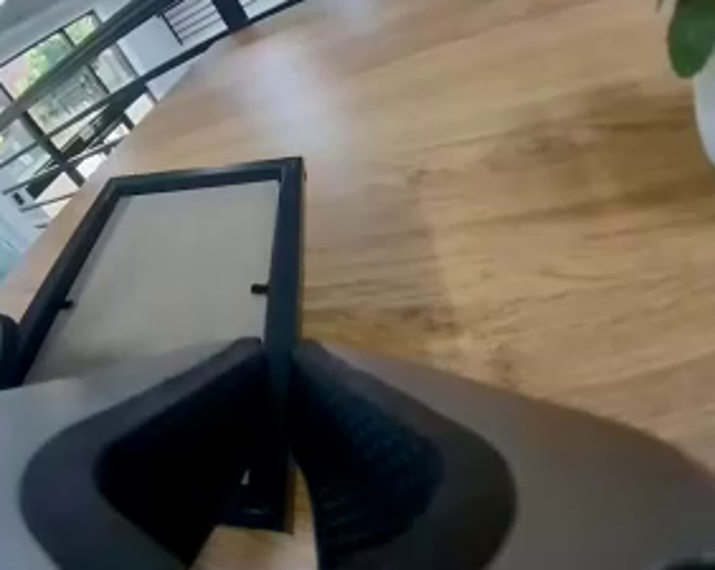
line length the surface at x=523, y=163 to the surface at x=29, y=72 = 6.094 m.
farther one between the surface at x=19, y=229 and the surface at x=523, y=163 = The surface at x=19, y=229.
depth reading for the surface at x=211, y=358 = 0.098 m.
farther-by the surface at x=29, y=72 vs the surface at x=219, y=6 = 2.614 m.
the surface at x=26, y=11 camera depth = 2.794 m.
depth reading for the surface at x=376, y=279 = 0.198 m.
